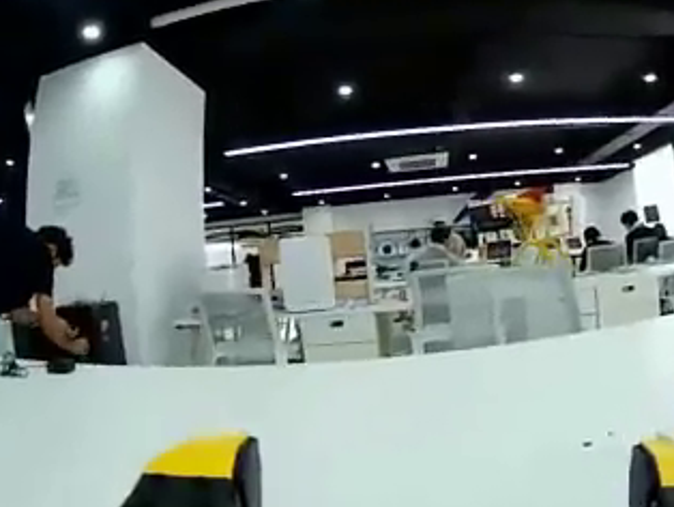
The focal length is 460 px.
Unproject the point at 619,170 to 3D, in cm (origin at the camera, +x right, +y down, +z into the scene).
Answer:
(345.6, -101.5, 476.0)

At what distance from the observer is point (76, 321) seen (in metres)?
2.142

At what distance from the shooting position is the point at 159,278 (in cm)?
272.1

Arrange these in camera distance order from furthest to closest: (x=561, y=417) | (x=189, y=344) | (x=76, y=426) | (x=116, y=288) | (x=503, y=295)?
(x=189, y=344) → (x=116, y=288) → (x=503, y=295) → (x=76, y=426) → (x=561, y=417)

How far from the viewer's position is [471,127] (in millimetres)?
4649

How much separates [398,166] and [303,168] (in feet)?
3.647

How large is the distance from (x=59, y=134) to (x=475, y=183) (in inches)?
172.67

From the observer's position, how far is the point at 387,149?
501.0 centimetres

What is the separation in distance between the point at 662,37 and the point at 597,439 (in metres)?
4.164

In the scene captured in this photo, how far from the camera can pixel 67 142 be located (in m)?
2.540

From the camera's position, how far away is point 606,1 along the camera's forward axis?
2588mm

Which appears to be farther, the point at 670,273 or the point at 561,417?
the point at 670,273

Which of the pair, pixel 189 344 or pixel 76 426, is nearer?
pixel 76 426

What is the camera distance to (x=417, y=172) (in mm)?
5092

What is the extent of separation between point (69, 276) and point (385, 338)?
1.969m

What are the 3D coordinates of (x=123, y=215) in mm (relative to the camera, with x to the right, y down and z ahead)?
(-1279, -198, 2471)

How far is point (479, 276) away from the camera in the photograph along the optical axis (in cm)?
144.7

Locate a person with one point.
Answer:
(5,288)
